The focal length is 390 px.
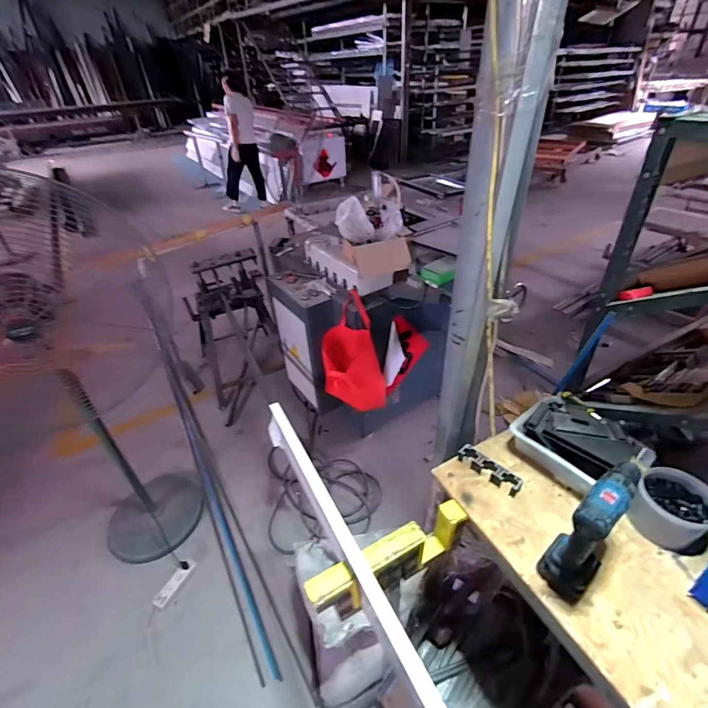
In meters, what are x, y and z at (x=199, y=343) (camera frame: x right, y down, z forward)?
(-1.057, -0.069, 2.649)

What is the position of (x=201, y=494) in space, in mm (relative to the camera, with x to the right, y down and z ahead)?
(-744, 689, 1891)

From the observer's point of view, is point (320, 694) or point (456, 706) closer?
point (456, 706)

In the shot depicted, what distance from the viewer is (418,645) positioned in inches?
40.44

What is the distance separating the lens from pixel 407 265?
1.523 meters

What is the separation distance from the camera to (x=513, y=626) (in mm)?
1054

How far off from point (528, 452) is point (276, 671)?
118.3cm

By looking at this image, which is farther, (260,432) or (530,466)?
(260,432)

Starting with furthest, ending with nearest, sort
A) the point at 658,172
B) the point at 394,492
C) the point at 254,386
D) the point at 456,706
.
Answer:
the point at 254,386 → the point at 394,492 → the point at 456,706 → the point at 658,172

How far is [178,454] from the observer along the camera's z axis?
2.086m

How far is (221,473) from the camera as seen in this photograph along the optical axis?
2.045 meters

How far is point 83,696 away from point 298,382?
150.2 centimetres

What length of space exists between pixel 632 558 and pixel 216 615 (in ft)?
4.732

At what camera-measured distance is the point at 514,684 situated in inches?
39.12

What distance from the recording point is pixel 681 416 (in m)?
0.758

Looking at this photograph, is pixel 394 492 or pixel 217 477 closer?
pixel 394 492

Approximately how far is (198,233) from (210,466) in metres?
1.319

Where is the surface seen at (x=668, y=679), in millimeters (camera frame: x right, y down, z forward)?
(448, 465, 551)

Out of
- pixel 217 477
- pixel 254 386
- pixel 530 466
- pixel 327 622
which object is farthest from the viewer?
pixel 254 386

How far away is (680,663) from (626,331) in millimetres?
2099

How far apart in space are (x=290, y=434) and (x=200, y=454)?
1.447m

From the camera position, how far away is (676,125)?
585 mm

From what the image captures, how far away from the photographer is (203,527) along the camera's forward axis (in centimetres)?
176.1
